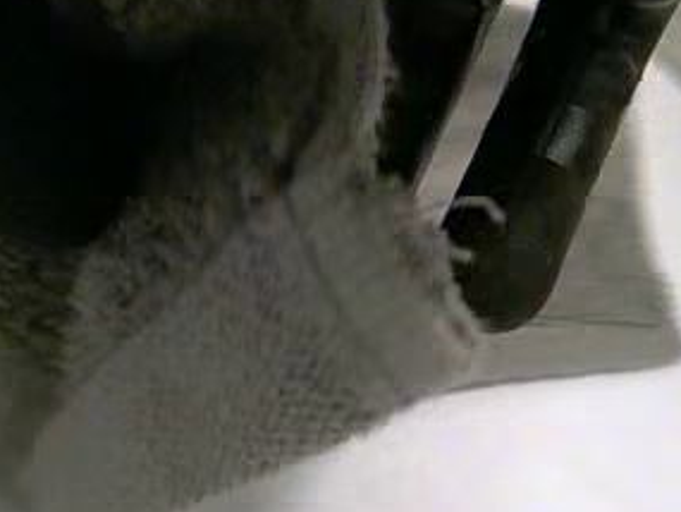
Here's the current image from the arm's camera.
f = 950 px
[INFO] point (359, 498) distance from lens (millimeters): 218
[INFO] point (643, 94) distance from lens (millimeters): 622
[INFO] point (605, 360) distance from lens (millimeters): 336
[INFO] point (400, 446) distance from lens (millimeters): 240
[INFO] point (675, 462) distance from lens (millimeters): 324
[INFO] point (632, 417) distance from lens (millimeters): 326
